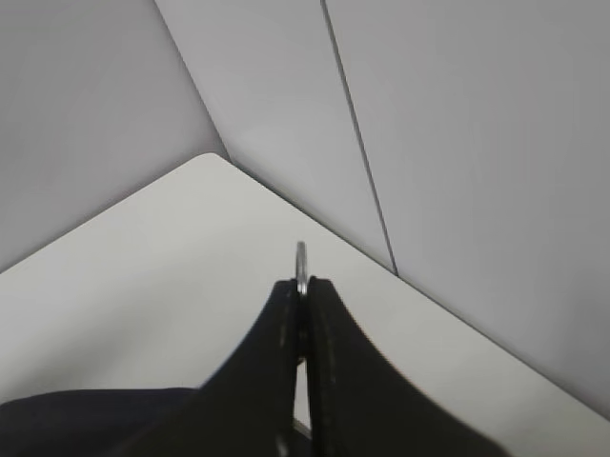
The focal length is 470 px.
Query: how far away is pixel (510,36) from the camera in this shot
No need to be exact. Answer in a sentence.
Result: Seen from the camera, pixel (510,36) lies at a depth of 174 millimetres.
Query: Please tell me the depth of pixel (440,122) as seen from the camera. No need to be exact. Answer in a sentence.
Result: From where the picture was taken, pixel (440,122) is about 236 millimetres away.
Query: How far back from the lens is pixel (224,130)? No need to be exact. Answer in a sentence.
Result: Measured from the camera, pixel (224,130) is 665 millimetres away.
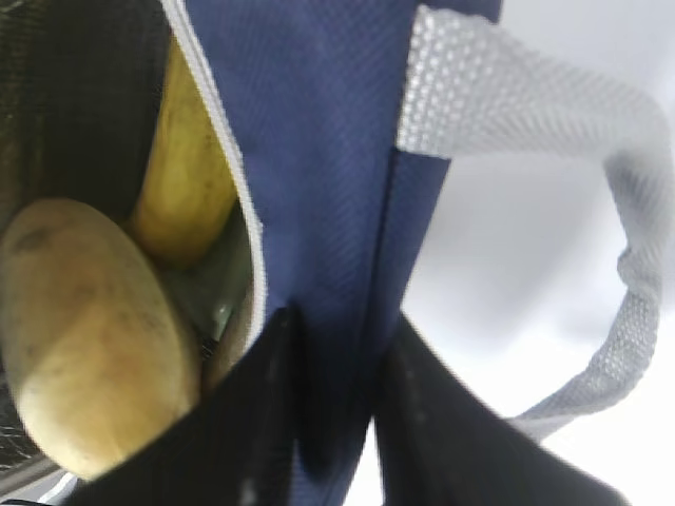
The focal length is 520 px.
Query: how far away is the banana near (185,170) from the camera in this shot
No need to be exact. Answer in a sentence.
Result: Seen from the camera, the banana near (185,170) lies at a depth of 191 millimetres.
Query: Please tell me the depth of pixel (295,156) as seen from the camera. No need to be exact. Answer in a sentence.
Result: From where the picture was taken, pixel (295,156) is about 109 millimetres away.
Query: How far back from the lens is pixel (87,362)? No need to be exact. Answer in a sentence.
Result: Measured from the camera, pixel (87,362) is 162 millimetres away.
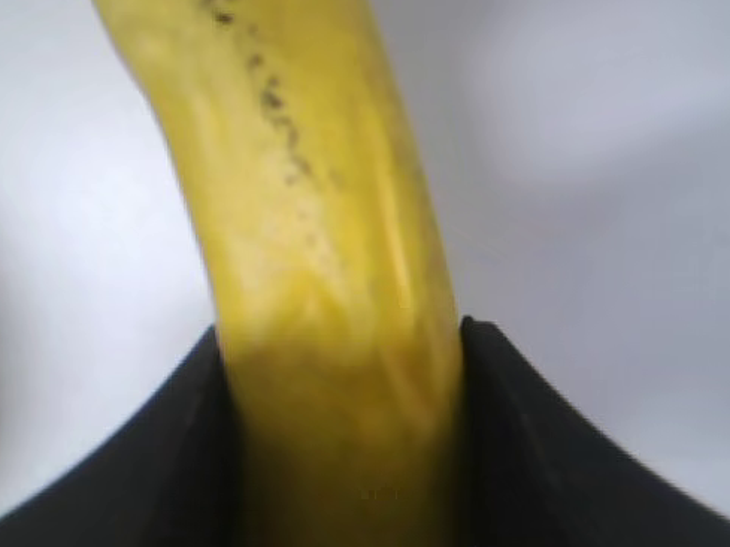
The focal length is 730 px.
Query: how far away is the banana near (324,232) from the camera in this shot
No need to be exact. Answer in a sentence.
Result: Seen from the camera, the banana near (324,232) lies at a depth of 89 millimetres.
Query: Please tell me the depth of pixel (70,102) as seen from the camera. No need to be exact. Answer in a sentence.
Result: From where the picture was taken, pixel (70,102) is about 138 millimetres away.
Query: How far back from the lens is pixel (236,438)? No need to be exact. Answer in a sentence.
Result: Measured from the camera, pixel (236,438) is 102 millimetres away.
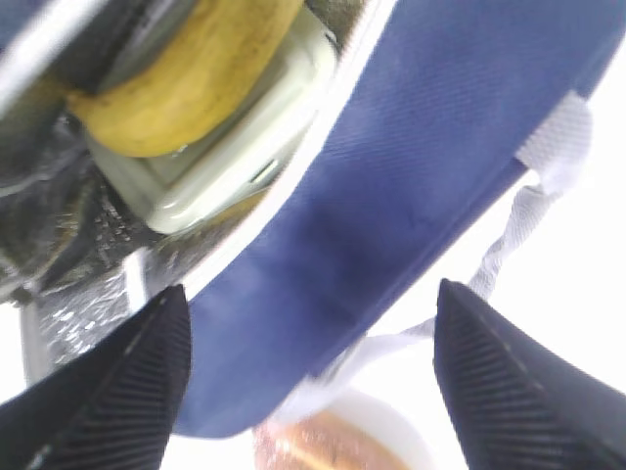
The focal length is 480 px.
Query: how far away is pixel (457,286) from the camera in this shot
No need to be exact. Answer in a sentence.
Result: Seen from the camera, pixel (457,286) lies at a depth of 115 millimetres.
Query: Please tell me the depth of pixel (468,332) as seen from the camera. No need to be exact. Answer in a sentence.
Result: From where the picture was taken, pixel (468,332) is about 98 millimetres away.
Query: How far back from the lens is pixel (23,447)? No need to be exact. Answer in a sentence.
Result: Measured from the camera, pixel (23,447) is 59 millimetres away.
